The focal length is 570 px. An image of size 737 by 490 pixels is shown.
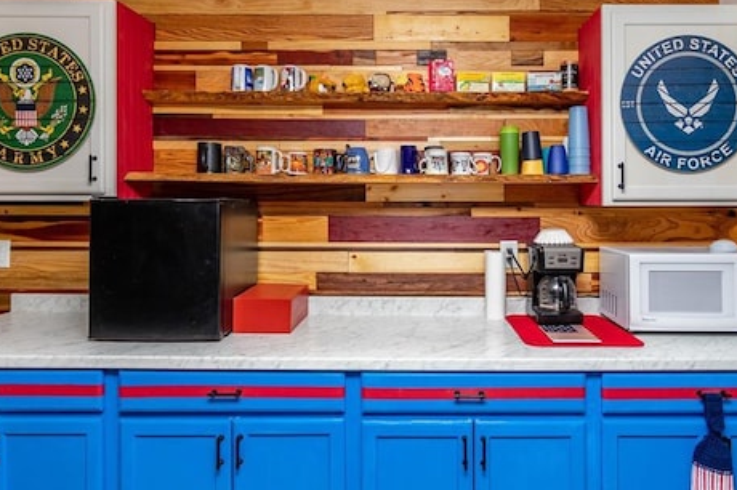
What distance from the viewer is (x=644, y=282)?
2166 mm

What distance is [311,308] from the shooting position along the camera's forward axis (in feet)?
8.36

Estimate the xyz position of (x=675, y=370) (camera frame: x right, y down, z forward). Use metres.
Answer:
(0.98, 0.40, 1.86)

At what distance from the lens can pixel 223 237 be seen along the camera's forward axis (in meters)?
2.04

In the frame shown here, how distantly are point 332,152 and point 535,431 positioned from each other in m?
1.35

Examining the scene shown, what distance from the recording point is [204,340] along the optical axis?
2003 mm

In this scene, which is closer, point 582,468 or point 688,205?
point 582,468

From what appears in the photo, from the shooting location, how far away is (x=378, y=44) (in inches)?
101

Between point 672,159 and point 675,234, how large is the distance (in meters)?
0.46

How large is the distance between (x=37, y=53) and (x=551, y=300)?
2247 millimetres

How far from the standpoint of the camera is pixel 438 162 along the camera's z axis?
239cm

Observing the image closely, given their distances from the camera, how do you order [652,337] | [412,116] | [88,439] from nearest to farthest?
[88,439] < [652,337] < [412,116]

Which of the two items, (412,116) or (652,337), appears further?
(412,116)

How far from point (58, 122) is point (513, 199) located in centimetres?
192

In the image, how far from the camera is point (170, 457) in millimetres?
1830

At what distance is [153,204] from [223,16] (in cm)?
105

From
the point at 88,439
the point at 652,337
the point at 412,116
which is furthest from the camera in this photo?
the point at 412,116

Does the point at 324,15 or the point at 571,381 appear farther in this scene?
the point at 324,15

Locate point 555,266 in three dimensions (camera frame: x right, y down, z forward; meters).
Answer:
(0.71, 0.08, 2.22)

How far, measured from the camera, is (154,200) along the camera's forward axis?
1994 millimetres

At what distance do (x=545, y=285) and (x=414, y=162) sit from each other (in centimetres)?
73

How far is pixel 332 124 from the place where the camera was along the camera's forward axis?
2.55 meters

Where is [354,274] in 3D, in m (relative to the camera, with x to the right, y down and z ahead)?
(-0.06, 0.13, 2.58)
